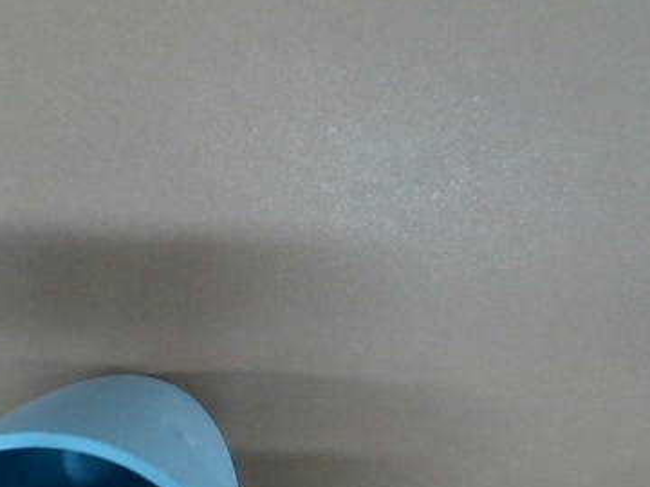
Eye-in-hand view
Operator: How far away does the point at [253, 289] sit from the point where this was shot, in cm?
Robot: 21.9 centimetres.
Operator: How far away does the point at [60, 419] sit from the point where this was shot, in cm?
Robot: 14.0 centimetres.
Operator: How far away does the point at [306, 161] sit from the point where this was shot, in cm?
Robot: 21.9 centimetres.
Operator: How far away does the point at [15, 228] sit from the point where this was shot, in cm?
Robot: 21.3 centimetres.
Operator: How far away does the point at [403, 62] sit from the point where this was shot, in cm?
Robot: 22.0 centimetres.
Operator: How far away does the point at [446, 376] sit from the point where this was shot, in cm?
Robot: 22.5 centimetres.
